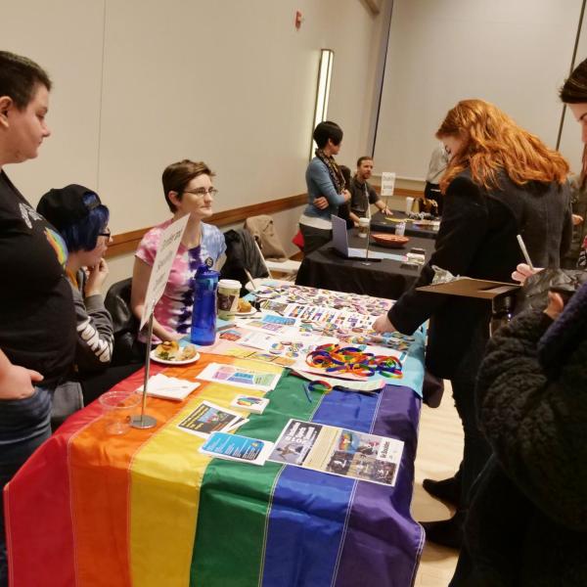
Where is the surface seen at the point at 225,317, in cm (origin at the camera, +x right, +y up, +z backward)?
(-24, -8, -201)

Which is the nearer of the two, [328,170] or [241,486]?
[241,486]

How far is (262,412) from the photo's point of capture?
1.36 metres

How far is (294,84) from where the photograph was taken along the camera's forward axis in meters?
5.54

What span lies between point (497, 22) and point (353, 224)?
4.92 meters

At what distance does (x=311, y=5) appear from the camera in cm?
565

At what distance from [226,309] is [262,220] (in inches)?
91.0

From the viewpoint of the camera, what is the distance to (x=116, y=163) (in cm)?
281

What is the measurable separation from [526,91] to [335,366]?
26.8 feet

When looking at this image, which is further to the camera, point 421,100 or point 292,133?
point 421,100

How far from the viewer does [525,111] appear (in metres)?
8.50

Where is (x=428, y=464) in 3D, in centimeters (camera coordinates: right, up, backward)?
(63, -79, -267)

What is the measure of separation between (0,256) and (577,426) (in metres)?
1.09

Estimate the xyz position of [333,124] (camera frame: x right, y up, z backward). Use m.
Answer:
(0.33, 1.40, -4.79)

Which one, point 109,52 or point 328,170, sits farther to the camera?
point 328,170

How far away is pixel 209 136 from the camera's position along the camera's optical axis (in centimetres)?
384

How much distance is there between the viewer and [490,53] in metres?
8.42

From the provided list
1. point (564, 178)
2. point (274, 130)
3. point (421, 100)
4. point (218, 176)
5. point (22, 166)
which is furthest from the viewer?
point (421, 100)

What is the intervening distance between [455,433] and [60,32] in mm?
2614

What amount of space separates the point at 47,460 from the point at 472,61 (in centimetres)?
881

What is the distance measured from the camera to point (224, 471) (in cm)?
111

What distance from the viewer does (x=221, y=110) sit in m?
3.96

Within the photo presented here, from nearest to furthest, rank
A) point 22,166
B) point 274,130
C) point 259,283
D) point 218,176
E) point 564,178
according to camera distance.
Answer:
point 564,178
point 22,166
point 259,283
point 218,176
point 274,130
